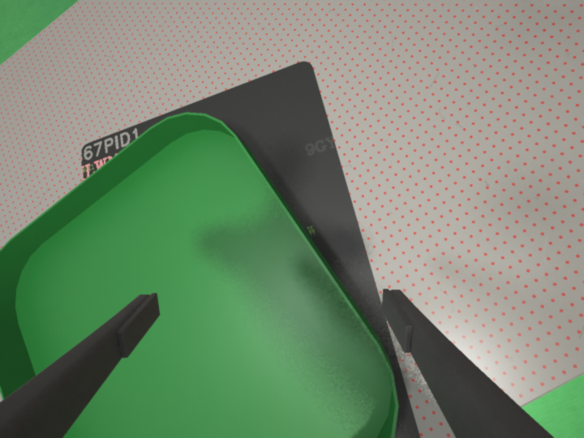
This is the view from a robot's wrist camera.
**Question:** distance from the spot at pixel (123, 207) to the tray near (218, 296)? (Unit: cm)
**Answer:** 13.9 centimeters.

**Question:** Depth estimate for the spot at pixel (551, 106), please. (Unit: cm)
**Answer:** 24.0 centimeters.

**Question:** distance camera the tray near (218, 296)
(Unit: cm)
**Answer:** 27.4 centimeters.

